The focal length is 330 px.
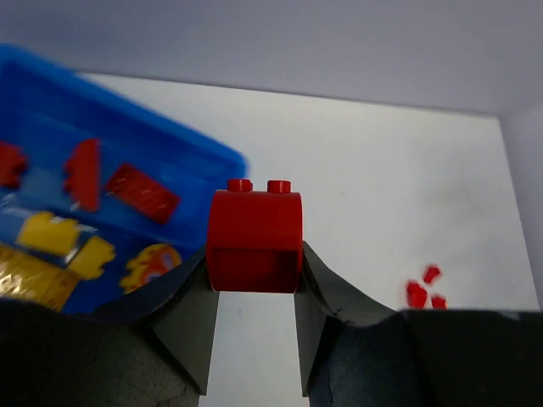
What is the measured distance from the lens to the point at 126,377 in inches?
2.29

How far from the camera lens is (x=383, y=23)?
31.9 centimetres

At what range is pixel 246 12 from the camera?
0.901 feet

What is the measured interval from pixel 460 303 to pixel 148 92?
625 mm

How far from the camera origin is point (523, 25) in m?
0.364

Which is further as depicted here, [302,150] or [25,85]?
[302,150]

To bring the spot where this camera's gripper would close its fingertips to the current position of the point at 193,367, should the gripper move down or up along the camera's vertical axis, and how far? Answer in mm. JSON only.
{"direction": "down", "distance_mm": 29}

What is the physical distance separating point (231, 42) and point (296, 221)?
0.844 ft

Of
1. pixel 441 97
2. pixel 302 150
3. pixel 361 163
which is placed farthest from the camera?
pixel 441 97

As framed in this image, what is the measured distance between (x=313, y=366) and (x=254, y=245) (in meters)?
0.047

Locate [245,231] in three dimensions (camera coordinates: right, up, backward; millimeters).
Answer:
(-9, -9, -117)

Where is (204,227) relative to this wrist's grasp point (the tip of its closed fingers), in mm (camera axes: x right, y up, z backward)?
(-64, -6, -200)

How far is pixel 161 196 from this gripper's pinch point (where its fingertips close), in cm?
19.5

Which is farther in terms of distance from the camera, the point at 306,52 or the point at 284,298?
the point at 284,298

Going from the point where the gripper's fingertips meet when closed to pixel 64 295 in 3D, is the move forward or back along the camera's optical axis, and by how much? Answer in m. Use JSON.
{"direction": "forward", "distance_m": 0.111}

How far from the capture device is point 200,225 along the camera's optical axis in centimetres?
34.9

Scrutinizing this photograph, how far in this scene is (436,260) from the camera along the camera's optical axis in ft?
1.924

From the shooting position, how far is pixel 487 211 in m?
0.717

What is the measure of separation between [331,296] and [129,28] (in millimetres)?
286

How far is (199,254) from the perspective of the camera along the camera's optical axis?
0.121 metres

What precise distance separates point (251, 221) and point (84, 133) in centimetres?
25.4

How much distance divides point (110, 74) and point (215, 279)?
295 millimetres

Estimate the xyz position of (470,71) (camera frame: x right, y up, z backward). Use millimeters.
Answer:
(286, 191, -469)

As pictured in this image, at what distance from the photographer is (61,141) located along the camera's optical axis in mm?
289

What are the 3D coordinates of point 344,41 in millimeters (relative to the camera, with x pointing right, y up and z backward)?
(77, 170, -342)

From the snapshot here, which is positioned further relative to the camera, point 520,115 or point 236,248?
point 520,115

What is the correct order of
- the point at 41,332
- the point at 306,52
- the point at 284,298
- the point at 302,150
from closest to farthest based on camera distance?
1. the point at 41,332
2. the point at 306,52
3. the point at 284,298
4. the point at 302,150
